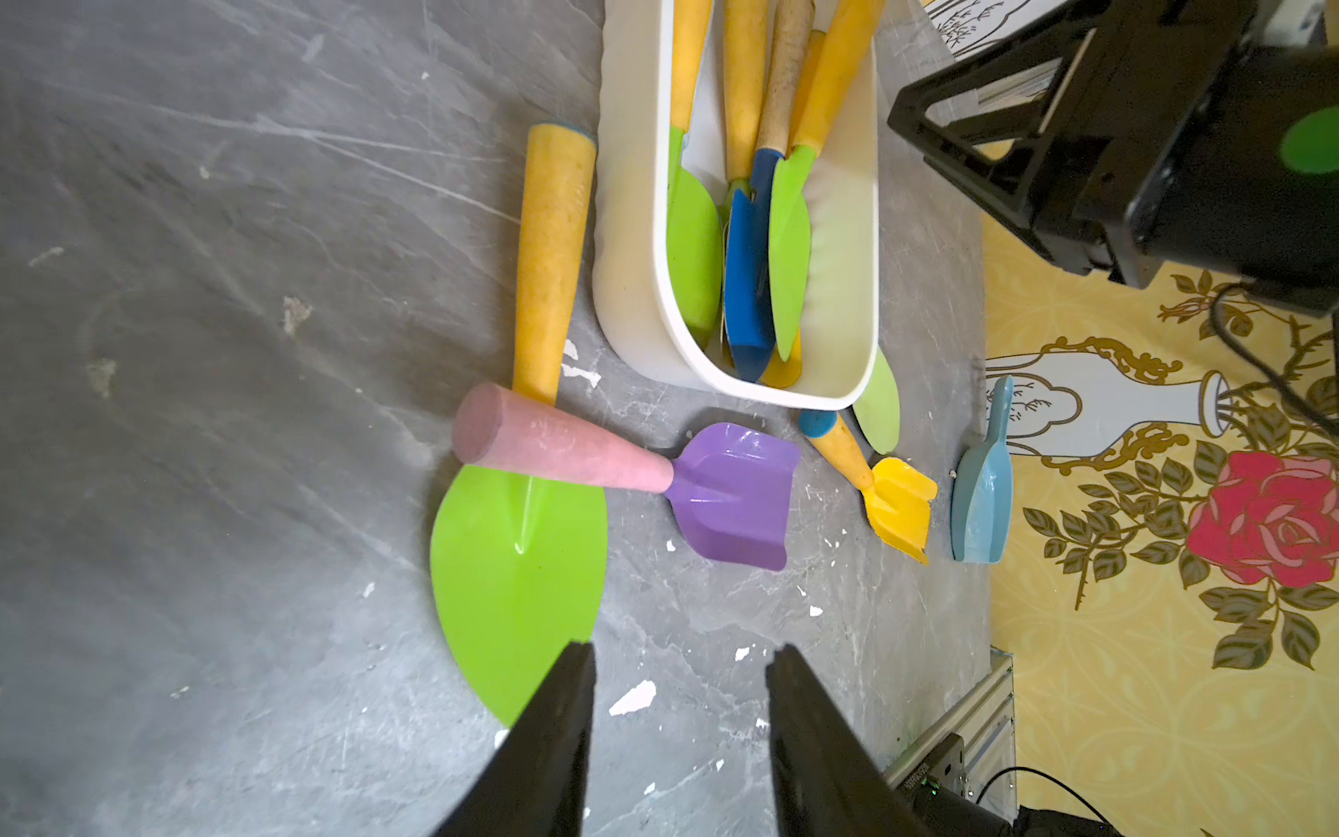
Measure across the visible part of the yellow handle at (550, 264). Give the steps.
Real size ≈ 2.3 cm
Endpoints: (517, 261), (580, 267)
Size in pixels = √((580 − 517)² + (267 − 261)²) = 63 px
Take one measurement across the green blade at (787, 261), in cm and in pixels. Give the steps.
Real size ≈ 11.0 cm
Endpoints: (782, 360), (794, 150)
Size in pixels = √((794 − 782)² + (360 − 150)²) = 210 px
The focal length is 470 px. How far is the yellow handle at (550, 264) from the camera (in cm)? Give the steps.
Depth = focal length × real size ÷ size in pixels = 470 × 2.3 ÷ 63 = 17.2 cm
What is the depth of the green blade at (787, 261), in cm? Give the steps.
Depth = focal length × real size ÷ size in pixels = 470 × 11.0 ÷ 210 = 24.6 cm
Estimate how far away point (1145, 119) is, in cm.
12.9
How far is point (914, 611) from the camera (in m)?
0.434
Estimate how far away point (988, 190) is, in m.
0.174
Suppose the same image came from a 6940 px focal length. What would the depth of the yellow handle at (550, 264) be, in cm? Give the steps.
Depth = focal length × real size ÷ size in pixels = 6940 × 2.3 ÷ 63 = 253.4 cm
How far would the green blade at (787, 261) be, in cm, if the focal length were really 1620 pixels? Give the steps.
Depth = focal length × real size ÷ size in pixels = 1620 × 11.0 ÷ 210 = 84.9 cm
